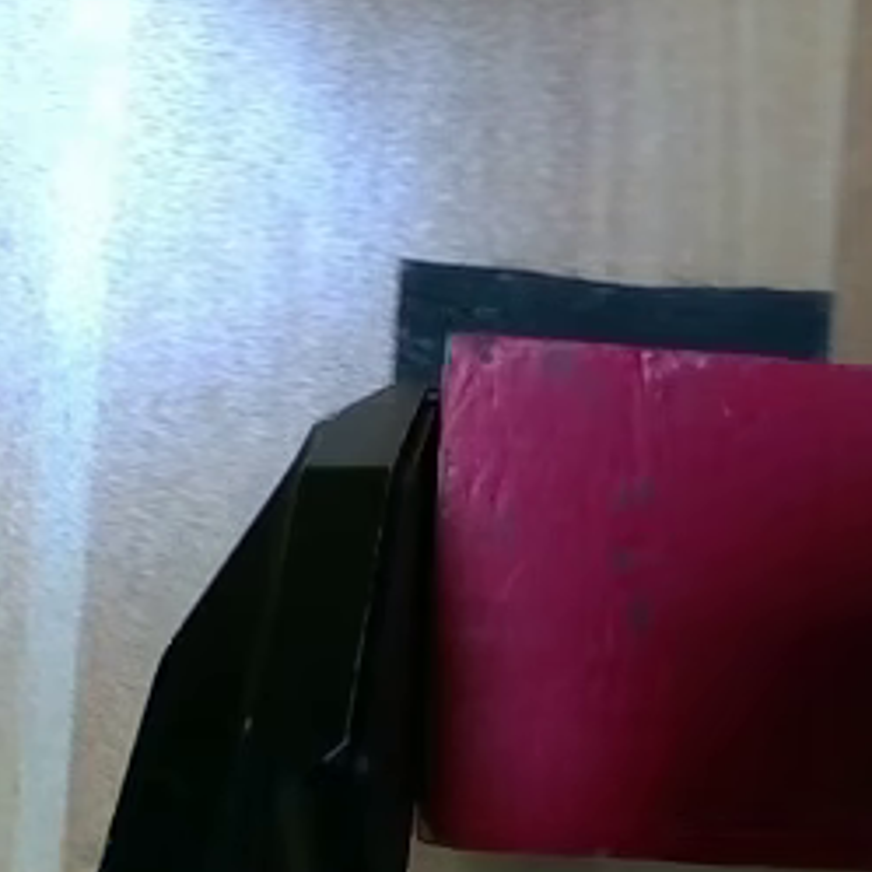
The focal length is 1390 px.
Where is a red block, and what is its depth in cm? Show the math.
Pixel: (684, 537)
Edge pixels: (666, 860), (695, 357)
Size in the image = √((695 - 666)² + (860 - 357)²) = 504 px
Actual size ≈ 4.2 cm
Distance from the camera = focal length × actual size / size in the image = 1390 × 4.2 / 504 = 11.6 cm
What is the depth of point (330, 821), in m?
0.082
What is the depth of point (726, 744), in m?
0.114
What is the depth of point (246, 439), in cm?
15.3
